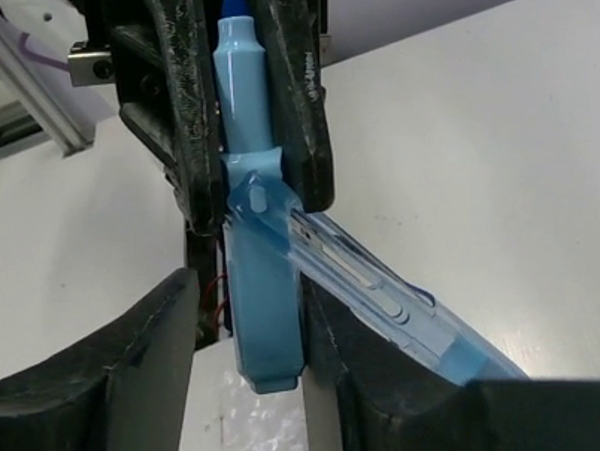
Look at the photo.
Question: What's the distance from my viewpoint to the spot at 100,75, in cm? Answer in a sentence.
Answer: The z-distance from the camera to the spot at 100,75 is 17.5 cm.

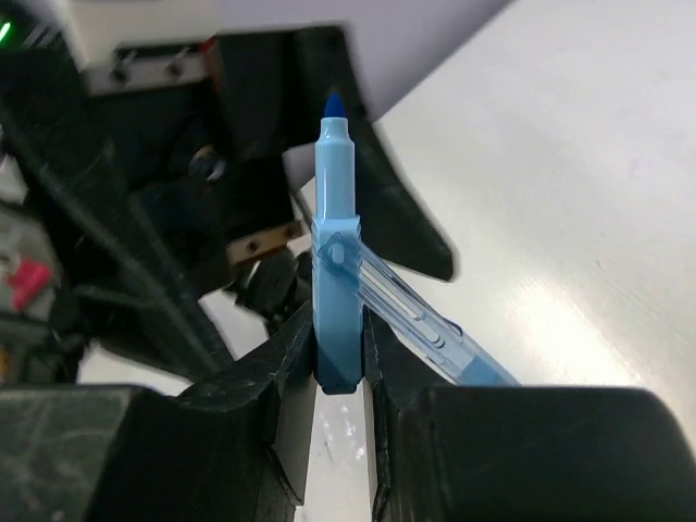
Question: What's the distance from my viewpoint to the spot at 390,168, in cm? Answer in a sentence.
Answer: The z-distance from the camera to the spot at 390,168 is 17.3 cm.

